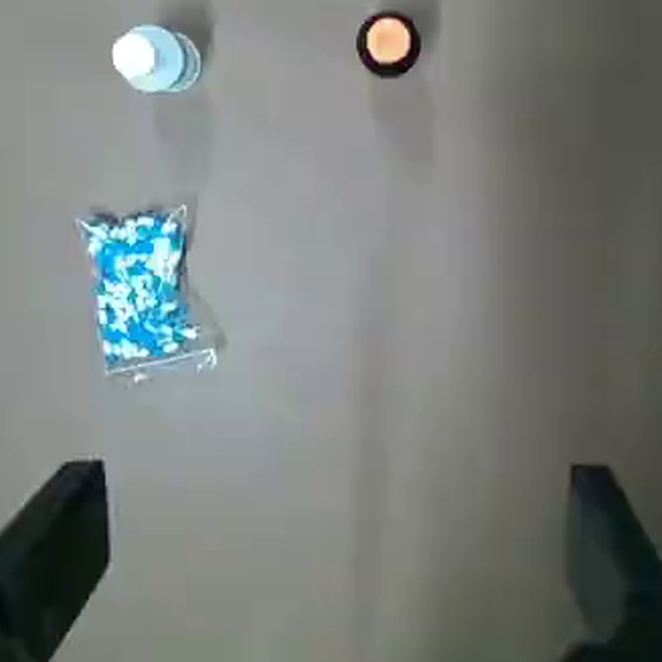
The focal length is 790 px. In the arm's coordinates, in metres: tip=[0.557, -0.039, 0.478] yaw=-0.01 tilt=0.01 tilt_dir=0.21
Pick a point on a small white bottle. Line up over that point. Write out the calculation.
Small white bottle: pixel (158, 59)
Going straight down, the gripper lands at: (375, 211)
Error right in the picture ≈ -0.145 m
Error up in the picture ≈ 0.115 m
Picture right, in the arm's axes = (cos(yaw), sin(yaw)) = (cos(-0.01), sin(-0.01)) = (1.000, -0.010)
Picture up, in the arm's axes = (-sin(yaw), cos(yaw)) = (0.010, 1.000)
Move = error right × picture right + error up × picture up = -0.145 × (1.000, -0.010) + 0.115 × (0.010, 1.000) = (-0.144, 0.116) m
New position = tip + move = (0.557, -0.039) + (-0.144, 0.116) = (0.413, 0.077) m
Distance to move = √((-0.144)² + 0.116²) = 0.185 m
Lined up already (within 0.02 m)? 0.185 ≥ 0.02, so no
